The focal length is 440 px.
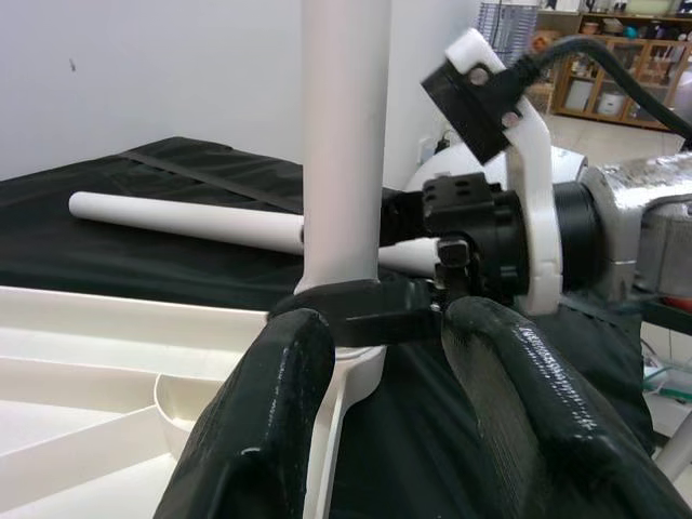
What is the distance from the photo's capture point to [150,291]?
0.277 m

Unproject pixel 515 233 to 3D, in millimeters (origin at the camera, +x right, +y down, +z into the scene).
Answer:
(65, -12, 170)

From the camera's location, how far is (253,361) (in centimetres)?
7.3

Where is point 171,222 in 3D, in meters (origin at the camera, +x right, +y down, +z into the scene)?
(-0.134, -0.031, 0.328)

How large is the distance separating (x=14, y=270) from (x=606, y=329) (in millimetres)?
393

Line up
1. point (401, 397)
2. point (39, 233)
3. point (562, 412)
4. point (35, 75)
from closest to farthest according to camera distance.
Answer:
point (562, 412)
point (401, 397)
point (39, 233)
point (35, 75)

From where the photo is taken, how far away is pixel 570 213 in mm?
170

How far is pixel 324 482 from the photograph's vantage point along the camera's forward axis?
154mm

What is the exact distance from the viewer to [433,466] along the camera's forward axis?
0.194 m

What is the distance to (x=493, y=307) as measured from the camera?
0.288 feet

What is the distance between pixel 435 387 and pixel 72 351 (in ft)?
0.626

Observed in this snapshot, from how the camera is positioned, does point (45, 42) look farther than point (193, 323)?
Yes

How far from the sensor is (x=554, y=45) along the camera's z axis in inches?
5.92

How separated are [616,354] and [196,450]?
27.6cm

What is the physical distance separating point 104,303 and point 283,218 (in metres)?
0.134

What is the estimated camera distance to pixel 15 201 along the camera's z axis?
381 mm

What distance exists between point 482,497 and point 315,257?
0.128m

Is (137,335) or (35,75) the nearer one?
(137,335)

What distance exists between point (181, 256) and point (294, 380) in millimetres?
271

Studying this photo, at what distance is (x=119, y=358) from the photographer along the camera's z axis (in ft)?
0.741

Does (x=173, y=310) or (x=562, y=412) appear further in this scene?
(x=173, y=310)

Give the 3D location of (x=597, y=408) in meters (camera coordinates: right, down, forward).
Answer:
(0.035, 0.020, 0.061)

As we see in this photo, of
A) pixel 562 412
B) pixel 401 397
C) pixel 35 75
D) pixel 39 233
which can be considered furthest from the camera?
pixel 35 75
